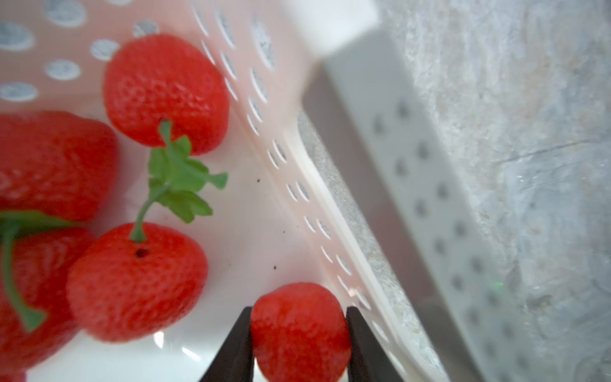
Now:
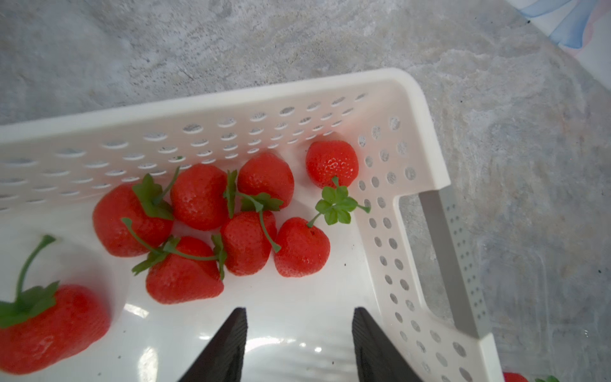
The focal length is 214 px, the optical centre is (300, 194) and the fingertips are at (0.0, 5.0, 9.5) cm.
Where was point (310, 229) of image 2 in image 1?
[135, 248]
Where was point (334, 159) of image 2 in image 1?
[147, 83]
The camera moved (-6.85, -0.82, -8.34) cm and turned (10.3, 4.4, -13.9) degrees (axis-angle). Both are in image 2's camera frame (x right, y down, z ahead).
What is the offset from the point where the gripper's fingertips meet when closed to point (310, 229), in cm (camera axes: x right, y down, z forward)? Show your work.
Match in image 1: (135, 248)
Lens distortion: small
Corrected for the turn = (135, 248) rotated by (-10.3, -4.4, 13.9) degrees = (84, 247)
Disparity in x = 84 - 310 = -226 px
Pixels from centre = 84 - 300 = -216 px
Depth = (focal length * move right - pixels from centre * move ahead) / disparity = (214 * (-6.85) - (-216) * (-8.34)) / (-226) = (-1465.9 - 1801.44) / (-226) = -3267.34 / (-226) = 14.5 cm
Right of the camera = (x - centre x) * depth / focal length = (310 - 300) * 14.5 / 214 = 0.7 cm
Down from the camera = (y - centre y) * depth / focal length = (229 - 194) * 14.5 / 214 = 2.4 cm
From the fingertips = (right, down, depth) - fingertips = (0.7, 2.4, 14.5) - (0.0, 5.0, 9.5) = (0.7, -2.6, 5.0) cm
Between the fingers? no
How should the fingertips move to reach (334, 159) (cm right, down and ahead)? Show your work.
Match in image 1: (147, 83)
Lens distortion: small
Corrected for the turn = (147, 83) rotated by (-10.3, -4.4, 13.9) degrees = (162, 90)
Disparity in x = 162 - 334 = -172 px
Pixels from centre = 162 - 300 = -138 px
Depth = (focal length * move right - pixels from centre * move ahead) / disparity = (214 * (-6.85) - (-138) * (-8.34)) / (-172) = (-1465.9 - 1150.92) / (-172) = -2616.82 / (-172) = 15.2 cm
Right of the camera: about 2.4 cm
Down from the camera: about -2.3 cm
From the fingertips = (right, down, depth) - fingertips = (2.4, -2.3, 15.2) - (0.0, 5.0, 9.5) = (2.4, -7.3, 5.7) cm
Between the fingers? no
